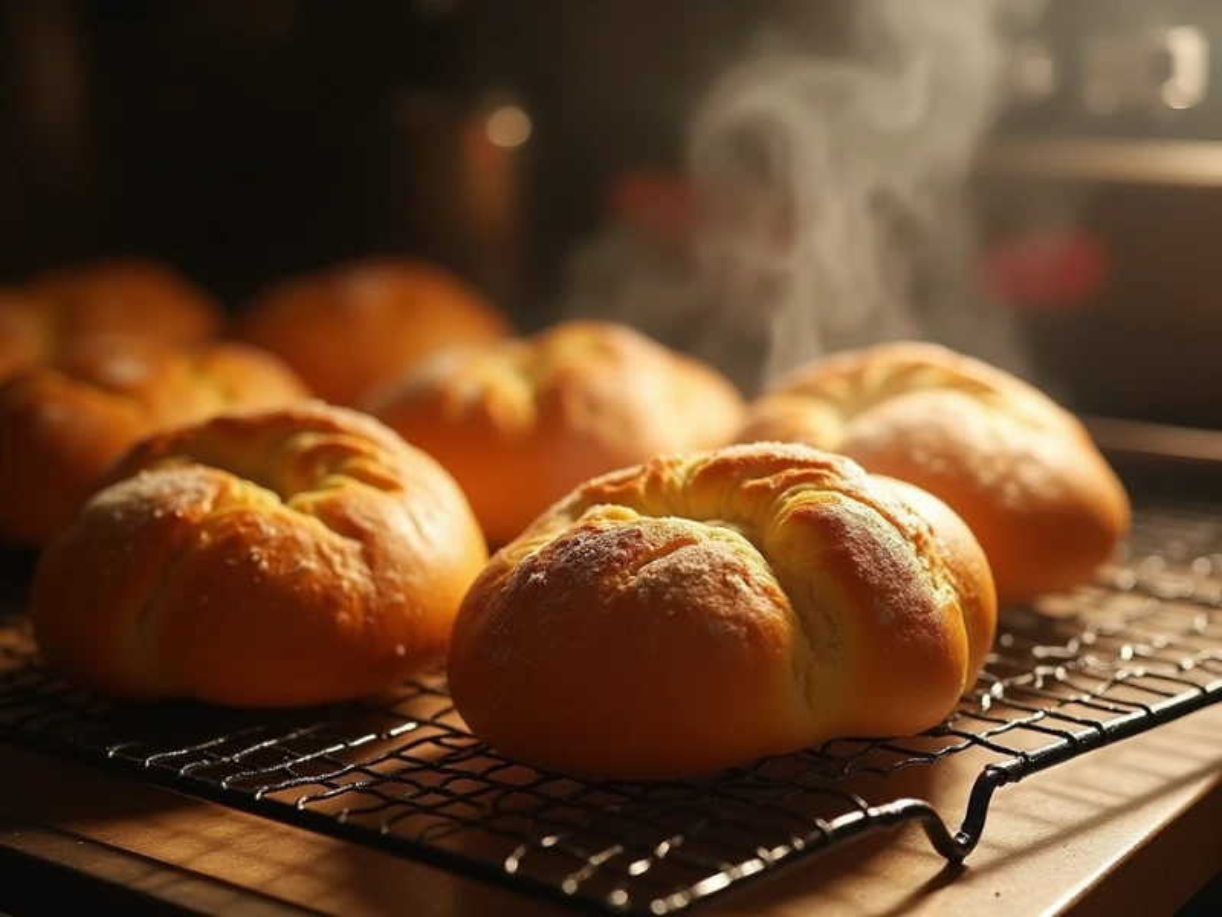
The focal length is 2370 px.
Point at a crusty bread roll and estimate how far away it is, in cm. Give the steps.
Position in the image: (720, 618)
Endpoints: (449, 654), (986, 576)
Span in pixels = sqrt((986 - 449)^2 + (654 - 576)^2) = 543 px
Actual span: about 11.0 cm
Distance from the camera = focal length * actual span / span in pixels = 2370 * 11.0 / 543 = 48.0 cm
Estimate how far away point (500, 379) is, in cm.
66.5
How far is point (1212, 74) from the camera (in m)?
0.703
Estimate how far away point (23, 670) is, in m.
0.562
